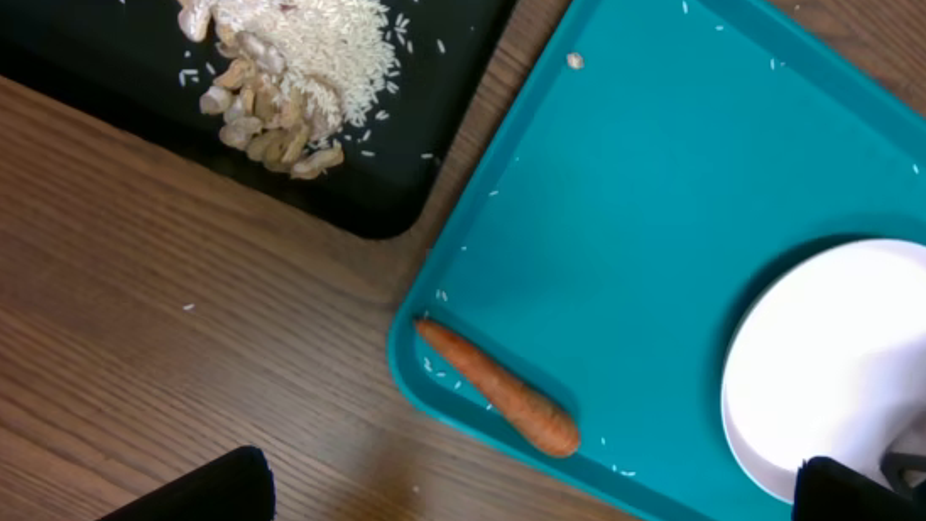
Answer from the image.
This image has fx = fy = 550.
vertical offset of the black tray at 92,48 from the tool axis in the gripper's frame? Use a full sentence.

The TCP, moving up or down in the end effector's frame to center on the black tray at 92,48, needs to go 2.3 inches up.

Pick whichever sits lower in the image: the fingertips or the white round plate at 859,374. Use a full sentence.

In the image, the fingertips appear lower than the white round plate at 859,374.

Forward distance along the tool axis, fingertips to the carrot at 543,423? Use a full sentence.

For the fingertips to be even with the carrot, the arm must advance 7.5 inches.

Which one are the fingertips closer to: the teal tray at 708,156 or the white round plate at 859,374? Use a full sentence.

Between the teal tray at 708,156 and the white round plate, the closer to the fingers is the teal tray.

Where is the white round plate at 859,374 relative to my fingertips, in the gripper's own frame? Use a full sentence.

In the end effector's own frame, reaching the white round plate at 859,374 takes a move of 8.6 inches to the right, 5.7 inches down and 9.3 inches forward.

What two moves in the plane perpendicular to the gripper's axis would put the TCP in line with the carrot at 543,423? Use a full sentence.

The alignment correction needed for the carrot at 543,423 in the gripper's frame is 0.2 inches to the right and 5.9 inches down.

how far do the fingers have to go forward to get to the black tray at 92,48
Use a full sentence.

The along-axis distance from the fingertips to the black tray at 92,48 works out to 9.5 inches.

